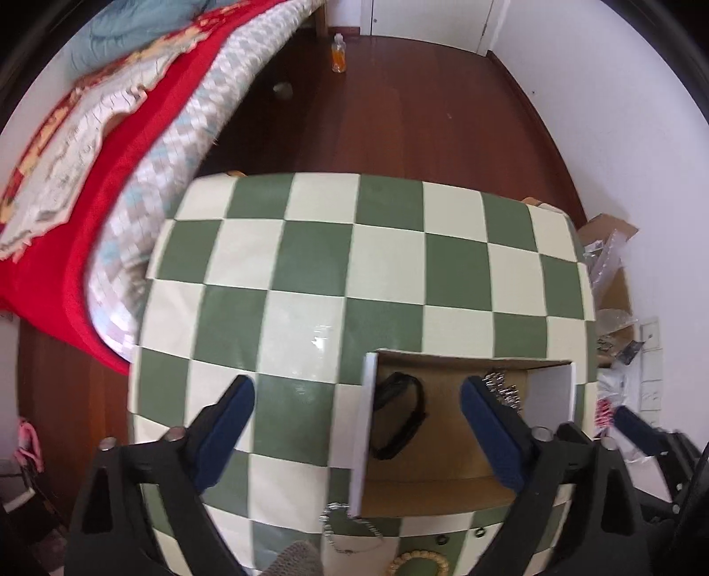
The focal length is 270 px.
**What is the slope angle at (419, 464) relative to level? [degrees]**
approx. 1 deg

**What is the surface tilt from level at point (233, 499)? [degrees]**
approx. 0 deg

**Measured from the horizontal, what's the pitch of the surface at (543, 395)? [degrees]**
approx. 89 deg

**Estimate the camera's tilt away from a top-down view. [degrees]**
approx. 18 deg

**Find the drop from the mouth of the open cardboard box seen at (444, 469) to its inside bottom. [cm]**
approx. 7 centimetres

